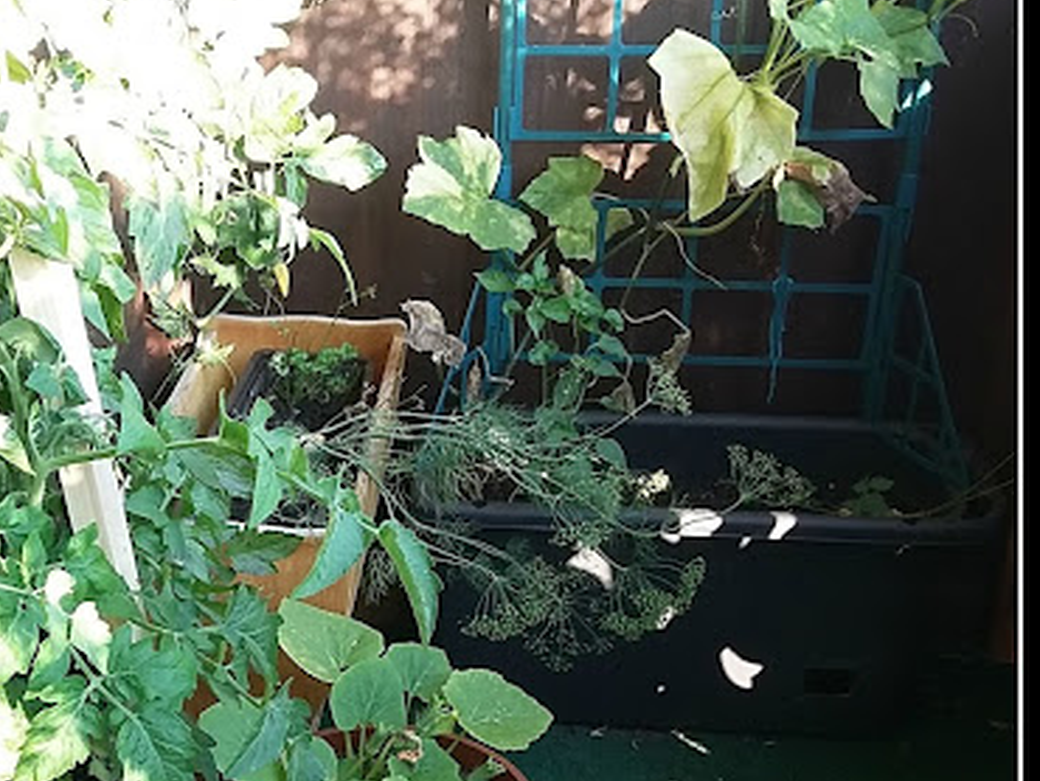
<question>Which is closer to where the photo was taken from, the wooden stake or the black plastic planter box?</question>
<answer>the wooden stake</answer>
